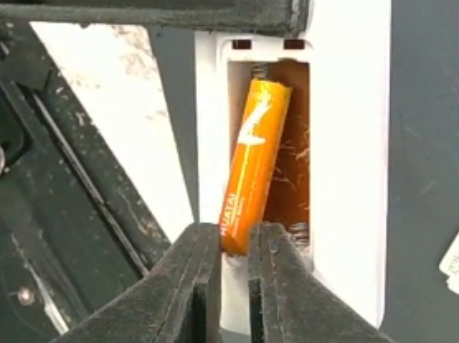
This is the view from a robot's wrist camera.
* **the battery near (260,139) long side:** 40 millimetres
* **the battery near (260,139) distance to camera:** 149 millimetres
